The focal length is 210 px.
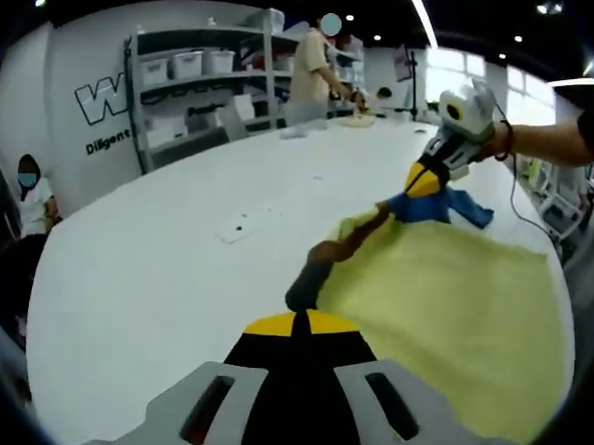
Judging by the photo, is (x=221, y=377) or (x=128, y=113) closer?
(x=221, y=377)

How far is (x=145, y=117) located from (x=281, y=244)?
2395 mm

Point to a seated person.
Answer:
(31, 200)

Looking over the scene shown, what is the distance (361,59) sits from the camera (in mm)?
3804

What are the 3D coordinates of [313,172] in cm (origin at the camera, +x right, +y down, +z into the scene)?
(3.8, -11.8, 49.9)

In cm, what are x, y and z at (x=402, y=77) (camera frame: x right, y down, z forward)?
(107.5, -144.8, 158.9)

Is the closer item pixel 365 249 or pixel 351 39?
pixel 365 249

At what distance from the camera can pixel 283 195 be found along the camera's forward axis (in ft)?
1.325

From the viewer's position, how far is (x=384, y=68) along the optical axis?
12.879ft

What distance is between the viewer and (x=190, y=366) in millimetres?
141

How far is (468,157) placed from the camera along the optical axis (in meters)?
0.202

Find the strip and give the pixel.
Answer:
(354, 246)

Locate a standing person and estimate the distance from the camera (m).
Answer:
[315,65], 1.152 m

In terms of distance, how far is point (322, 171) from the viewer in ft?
1.643

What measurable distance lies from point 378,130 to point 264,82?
2.389 meters

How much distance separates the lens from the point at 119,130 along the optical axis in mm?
1464

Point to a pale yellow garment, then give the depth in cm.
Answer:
[441, 306], 17.2 cm

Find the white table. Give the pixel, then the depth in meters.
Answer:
[149, 276], 0.233 meters

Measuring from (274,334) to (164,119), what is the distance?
7.209 feet

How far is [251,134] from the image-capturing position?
80.21 inches

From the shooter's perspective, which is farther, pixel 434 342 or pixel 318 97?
pixel 318 97

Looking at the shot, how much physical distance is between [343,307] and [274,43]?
3.149m
